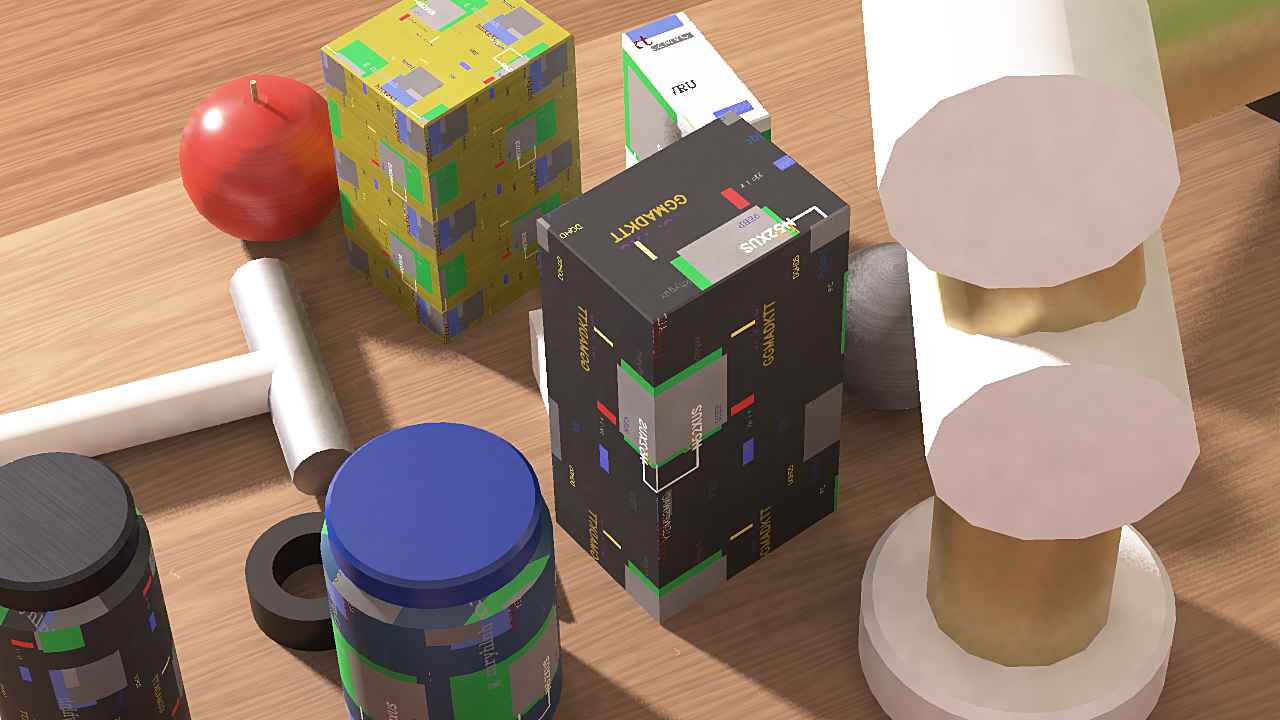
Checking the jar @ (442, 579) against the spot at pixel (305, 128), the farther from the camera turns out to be the spot at pixel (305, 128).
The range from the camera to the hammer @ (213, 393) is 45.7 inches.
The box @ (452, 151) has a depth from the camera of 44.7 inches.
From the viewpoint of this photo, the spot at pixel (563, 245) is 39.8 inches away.
